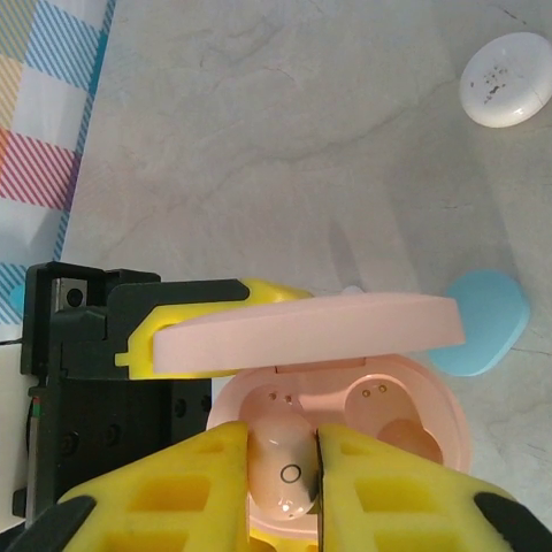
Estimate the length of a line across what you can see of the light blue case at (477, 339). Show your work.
True size ≈ 5.6 cm
Edges: (466, 376), (498, 272)
Size in the image = √((498 - 466)² + (376 - 272)²) = 109 px
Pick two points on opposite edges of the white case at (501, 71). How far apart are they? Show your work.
True size ≈ 4.7 cm
Edges: (480, 50), (539, 109)
Size in the image = √((539 - 480)² + (109 - 50)²) = 83 px
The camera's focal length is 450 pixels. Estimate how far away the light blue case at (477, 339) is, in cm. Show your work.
Distance from the camera = focal length × true size / size in the image = 450 × 5.6 / 109 = 23.1 cm
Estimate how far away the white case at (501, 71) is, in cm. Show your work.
Distance from the camera = focal length × true size / size in the image = 450 × 4.7 / 83 = 25.5 cm
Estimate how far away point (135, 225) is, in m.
0.500
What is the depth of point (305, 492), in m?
0.084
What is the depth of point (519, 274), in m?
0.243
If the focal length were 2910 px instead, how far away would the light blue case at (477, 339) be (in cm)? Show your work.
Distance from the camera = focal length × true size / size in the image = 2910 × 5.6 / 109 = 149.5 cm
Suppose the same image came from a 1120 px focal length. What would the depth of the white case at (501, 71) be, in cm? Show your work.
Distance from the camera = focal length × true size / size in the image = 1120 × 4.7 / 83 = 63.4 cm
